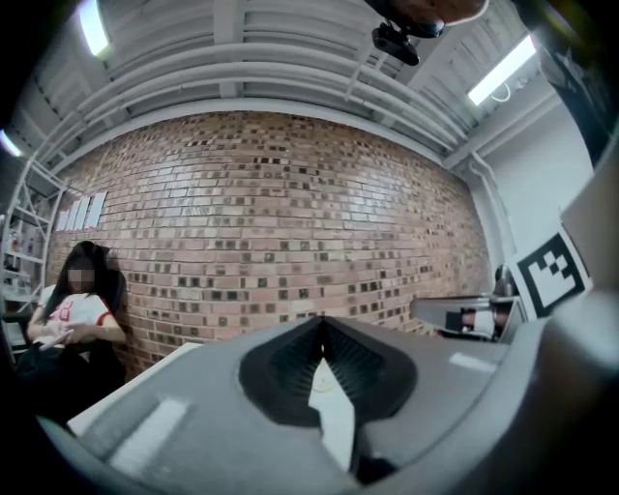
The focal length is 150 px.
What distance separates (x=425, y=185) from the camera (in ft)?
3.71

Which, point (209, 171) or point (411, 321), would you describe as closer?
point (209, 171)

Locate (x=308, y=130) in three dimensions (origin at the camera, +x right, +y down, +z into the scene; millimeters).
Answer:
(-54, -845, 909)

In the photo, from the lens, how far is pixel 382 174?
98.1cm

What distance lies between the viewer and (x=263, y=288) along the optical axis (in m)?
0.61

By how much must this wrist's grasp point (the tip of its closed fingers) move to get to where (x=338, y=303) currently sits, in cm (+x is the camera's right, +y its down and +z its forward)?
(10.8, 23.4, 57.0)

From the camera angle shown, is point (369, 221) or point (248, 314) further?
point (369, 221)

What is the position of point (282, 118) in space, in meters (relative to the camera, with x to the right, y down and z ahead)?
(-0.245, -0.957, 0.885)

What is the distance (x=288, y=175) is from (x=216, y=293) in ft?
2.33

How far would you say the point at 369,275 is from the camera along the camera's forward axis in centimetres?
75.7

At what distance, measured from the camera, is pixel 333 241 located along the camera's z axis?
2.456 ft

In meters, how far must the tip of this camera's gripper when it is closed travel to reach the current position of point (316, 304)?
0.59

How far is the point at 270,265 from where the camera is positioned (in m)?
0.64

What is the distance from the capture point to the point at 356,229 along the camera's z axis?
31.49 inches

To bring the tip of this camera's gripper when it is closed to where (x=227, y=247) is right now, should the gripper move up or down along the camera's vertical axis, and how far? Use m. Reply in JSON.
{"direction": "up", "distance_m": 0.038}

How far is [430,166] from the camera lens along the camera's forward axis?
4.224ft

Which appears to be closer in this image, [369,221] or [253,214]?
[253,214]

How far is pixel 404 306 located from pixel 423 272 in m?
0.29

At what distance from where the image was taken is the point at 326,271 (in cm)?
70.3

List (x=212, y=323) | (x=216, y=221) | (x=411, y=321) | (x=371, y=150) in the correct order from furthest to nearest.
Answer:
(x=371, y=150)
(x=411, y=321)
(x=216, y=221)
(x=212, y=323)

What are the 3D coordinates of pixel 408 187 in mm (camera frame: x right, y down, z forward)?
(770, -476, 1038)

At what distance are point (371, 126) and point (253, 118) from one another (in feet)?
3.56

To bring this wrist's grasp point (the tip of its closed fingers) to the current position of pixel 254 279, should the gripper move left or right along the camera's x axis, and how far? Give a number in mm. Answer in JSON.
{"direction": "left", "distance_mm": 277}

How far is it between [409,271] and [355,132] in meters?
1.18

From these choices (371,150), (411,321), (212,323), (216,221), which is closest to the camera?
(212,323)

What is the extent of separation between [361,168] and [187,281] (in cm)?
121.9

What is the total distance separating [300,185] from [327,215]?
0.750 feet
